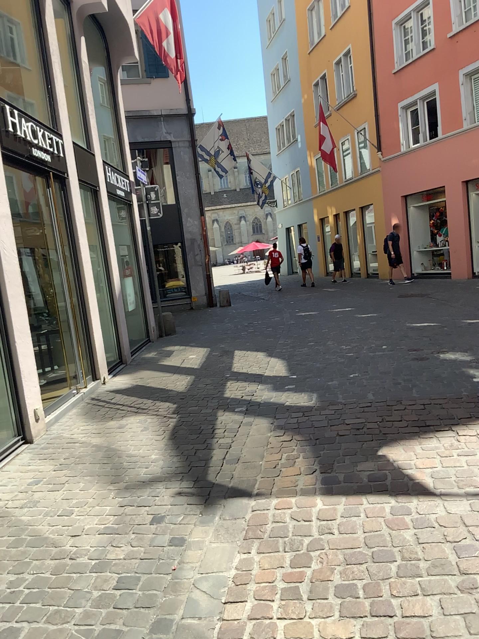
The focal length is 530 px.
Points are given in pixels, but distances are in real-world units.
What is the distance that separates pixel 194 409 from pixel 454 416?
212 centimetres

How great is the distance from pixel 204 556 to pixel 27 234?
3.54 metres

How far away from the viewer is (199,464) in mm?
3439

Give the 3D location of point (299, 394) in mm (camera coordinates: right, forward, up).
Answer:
(521, 4715, -679)

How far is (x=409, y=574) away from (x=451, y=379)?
2687 mm

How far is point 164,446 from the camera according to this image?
12.5ft

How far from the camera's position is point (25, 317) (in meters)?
4.28

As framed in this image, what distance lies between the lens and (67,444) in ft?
13.4

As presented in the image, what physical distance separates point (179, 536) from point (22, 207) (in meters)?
3.47

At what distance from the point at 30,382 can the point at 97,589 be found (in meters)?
2.41

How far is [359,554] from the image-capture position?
87.6 inches

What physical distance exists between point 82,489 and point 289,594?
1625 millimetres

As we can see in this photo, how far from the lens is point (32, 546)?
8.48 feet

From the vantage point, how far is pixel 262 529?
255 centimetres

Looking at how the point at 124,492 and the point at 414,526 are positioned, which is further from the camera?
the point at 124,492

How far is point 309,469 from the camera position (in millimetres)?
3117

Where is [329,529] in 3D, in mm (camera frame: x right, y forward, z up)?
(408, 2449, -972)

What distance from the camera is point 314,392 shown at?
4723 mm

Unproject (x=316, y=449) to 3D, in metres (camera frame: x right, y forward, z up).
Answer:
(0.49, 3.40, -0.84)
